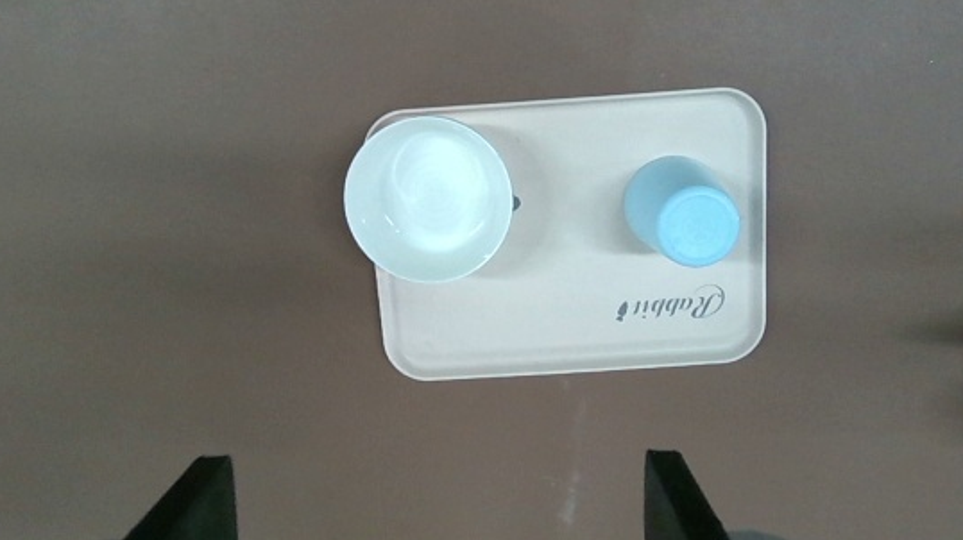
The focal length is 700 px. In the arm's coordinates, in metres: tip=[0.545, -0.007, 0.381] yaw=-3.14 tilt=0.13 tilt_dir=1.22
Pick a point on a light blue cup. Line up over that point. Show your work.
Light blue cup: at (679, 210)
Going straight down, the gripper lands at: (493, 192)
Gap right in the picture: about 0.123 m
Gap up in the picture: about -0.004 m
Picture right, in the arm's axes = (cos(yaw), sin(yaw)) = (cos(-3.14), sin(-3.14)) = (-1.000, -0.002)
Picture up, in the arm's axes = (-sin(yaw), cos(yaw)) = (0.002, -1.000)
Move = gap right * picture right + gap up * picture up = 0.123 * (-1.000, -0.002) + (-0.004) * (0.002, -1.000) = (-0.123, 0.004) m
New position = tip + move = (0.545, -0.007) + (-0.123, 0.004) = (0.422, -0.003) m
Distance to move = sqrt((-0.123)^2 + 0.004^2) = 0.123 m
Lined up before the move (within 0.02 m)? 0.123 >= 0.02, so no
